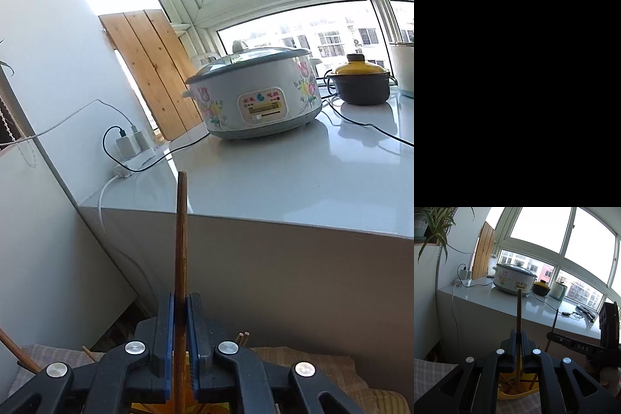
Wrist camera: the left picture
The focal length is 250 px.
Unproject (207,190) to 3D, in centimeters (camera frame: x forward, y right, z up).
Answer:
(34.8, 0.1, 2.3)

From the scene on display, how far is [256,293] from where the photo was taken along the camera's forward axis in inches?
12.36

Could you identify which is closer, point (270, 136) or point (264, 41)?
point (270, 136)

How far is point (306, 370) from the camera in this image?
64mm

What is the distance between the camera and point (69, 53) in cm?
45.3

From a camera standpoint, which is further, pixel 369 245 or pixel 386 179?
pixel 386 179

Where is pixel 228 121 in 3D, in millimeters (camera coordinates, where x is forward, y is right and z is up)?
(435, 41, 154)

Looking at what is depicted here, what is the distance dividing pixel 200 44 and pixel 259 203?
2.802ft

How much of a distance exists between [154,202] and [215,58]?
76.8 cm

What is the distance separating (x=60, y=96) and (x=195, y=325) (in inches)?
22.41

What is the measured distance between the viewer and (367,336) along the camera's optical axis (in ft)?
0.76

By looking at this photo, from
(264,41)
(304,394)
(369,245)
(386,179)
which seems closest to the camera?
(304,394)

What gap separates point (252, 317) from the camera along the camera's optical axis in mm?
350

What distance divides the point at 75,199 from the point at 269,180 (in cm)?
41.8

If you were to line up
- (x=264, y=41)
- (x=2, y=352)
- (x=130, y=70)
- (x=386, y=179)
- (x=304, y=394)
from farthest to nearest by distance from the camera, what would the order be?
(x=264, y=41) → (x=130, y=70) → (x=2, y=352) → (x=386, y=179) → (x=304, y=394)

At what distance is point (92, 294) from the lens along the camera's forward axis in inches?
21.84

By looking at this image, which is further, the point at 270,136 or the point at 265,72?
the point at 270,136

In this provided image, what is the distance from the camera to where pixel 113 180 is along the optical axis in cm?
56.5

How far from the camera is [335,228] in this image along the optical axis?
0.664 ft

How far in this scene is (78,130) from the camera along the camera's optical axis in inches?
19.65

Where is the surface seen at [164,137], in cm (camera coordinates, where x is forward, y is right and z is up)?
(68.3, -11.6, 19.6)

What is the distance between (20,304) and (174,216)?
413 mm

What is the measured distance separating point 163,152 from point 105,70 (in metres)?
0.27
